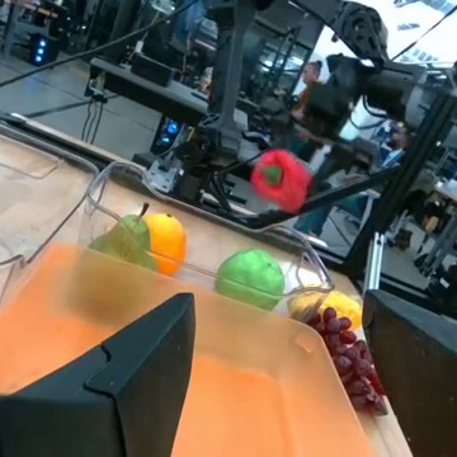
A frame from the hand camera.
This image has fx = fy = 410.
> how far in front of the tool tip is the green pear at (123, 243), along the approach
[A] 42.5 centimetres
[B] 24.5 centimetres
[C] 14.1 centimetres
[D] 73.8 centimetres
B
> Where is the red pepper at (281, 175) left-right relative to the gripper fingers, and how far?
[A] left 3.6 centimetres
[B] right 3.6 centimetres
B
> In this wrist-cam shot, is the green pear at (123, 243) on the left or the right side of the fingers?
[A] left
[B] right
A
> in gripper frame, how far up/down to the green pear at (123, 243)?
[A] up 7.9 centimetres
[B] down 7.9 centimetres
B
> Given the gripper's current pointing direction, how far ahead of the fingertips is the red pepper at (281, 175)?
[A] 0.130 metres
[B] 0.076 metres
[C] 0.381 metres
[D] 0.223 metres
C
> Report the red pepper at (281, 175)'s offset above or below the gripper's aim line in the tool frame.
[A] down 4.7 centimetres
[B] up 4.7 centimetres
A
